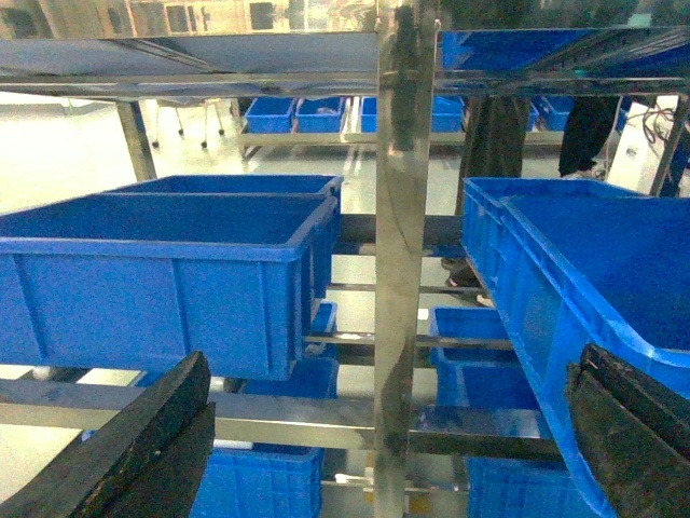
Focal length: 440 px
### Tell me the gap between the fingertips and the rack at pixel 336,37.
roughly 10.7 inches

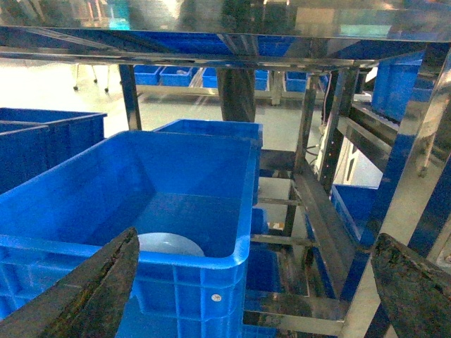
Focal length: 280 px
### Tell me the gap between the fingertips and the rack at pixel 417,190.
roughly 10.3 inches

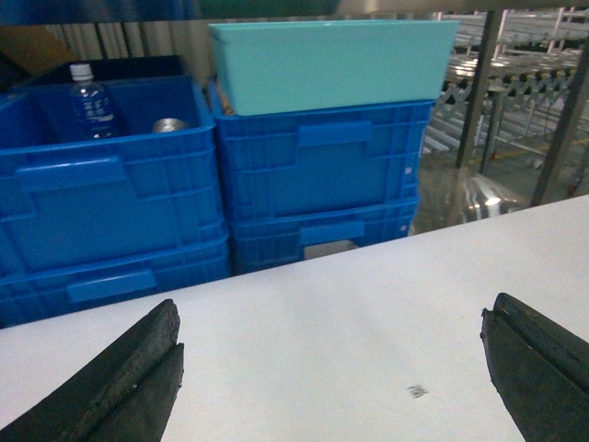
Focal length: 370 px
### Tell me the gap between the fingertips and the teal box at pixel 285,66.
roughly 16.4 inches

